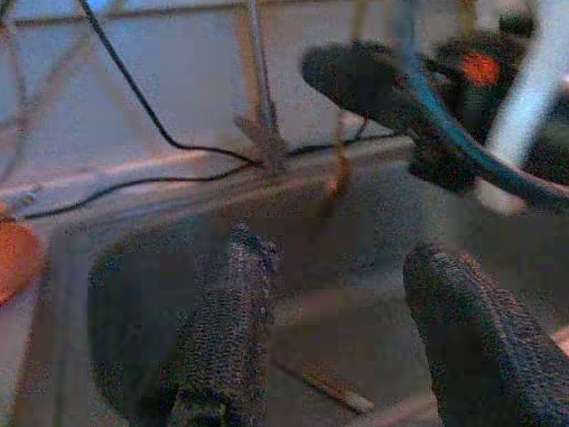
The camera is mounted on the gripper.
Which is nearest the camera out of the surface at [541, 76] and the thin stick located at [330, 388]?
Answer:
the surface at [541, 76]
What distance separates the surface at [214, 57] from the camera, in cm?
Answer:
52cm
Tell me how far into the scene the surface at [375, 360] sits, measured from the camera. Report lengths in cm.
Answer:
48cm
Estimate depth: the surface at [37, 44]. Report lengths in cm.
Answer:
44cm
